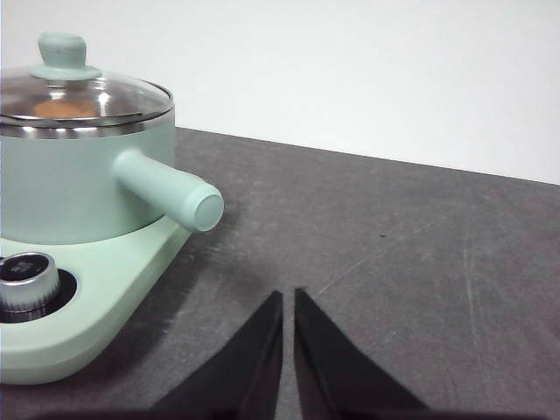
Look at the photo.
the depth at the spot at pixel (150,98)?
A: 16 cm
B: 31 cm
B: 31 cm

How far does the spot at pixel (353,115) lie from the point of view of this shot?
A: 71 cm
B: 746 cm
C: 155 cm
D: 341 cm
A: 71 cm

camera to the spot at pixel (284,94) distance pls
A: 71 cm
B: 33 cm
A: 71 cm

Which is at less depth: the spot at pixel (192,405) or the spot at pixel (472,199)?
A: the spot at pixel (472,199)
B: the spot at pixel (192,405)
B: the spot at pixel (192,405)

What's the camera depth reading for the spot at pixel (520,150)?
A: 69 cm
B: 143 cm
A: 69 cm

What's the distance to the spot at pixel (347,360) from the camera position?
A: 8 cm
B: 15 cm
A: 8 cm

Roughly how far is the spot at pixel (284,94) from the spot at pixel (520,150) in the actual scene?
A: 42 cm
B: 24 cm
A: 42 cm

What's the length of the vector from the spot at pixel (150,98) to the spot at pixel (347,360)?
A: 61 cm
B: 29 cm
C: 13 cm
B: 29 cm

